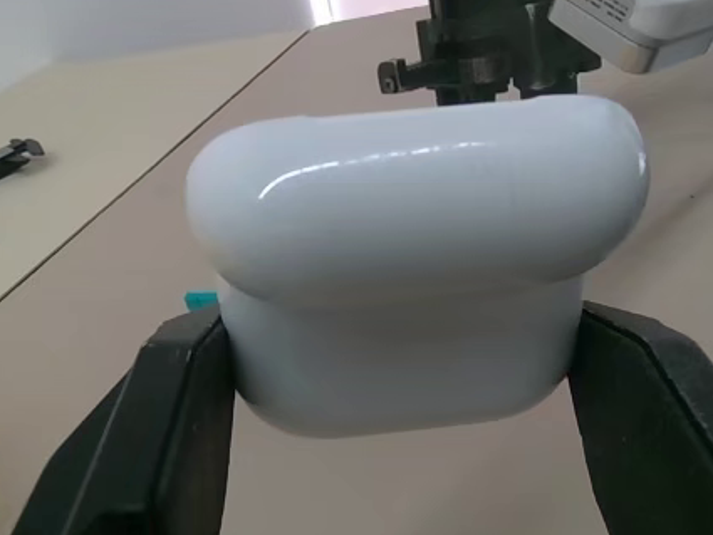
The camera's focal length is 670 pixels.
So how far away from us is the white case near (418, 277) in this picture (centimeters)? approx. 7.5 cm
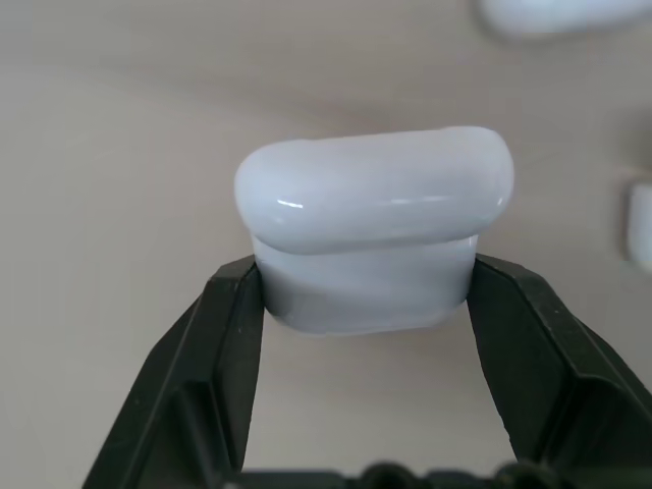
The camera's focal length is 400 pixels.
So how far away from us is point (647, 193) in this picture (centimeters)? approx. 11.4 cm
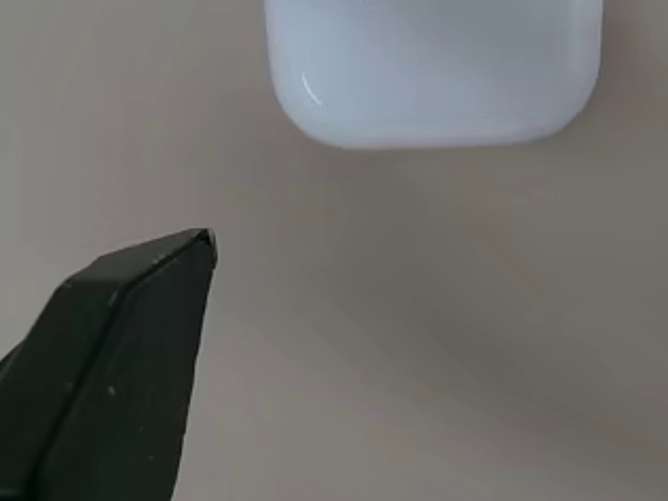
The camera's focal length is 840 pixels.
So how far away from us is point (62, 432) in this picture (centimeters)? approx. 6.4 cm
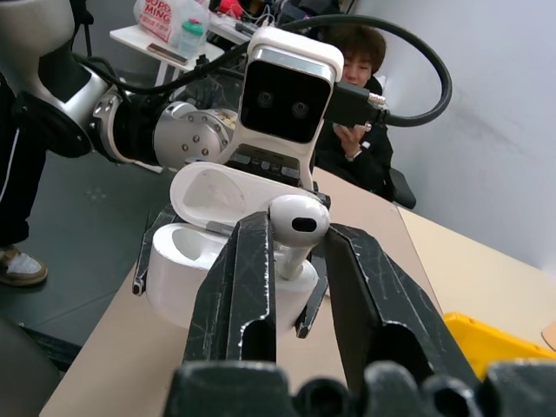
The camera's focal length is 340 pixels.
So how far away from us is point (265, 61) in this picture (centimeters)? approx. 14.7 cm
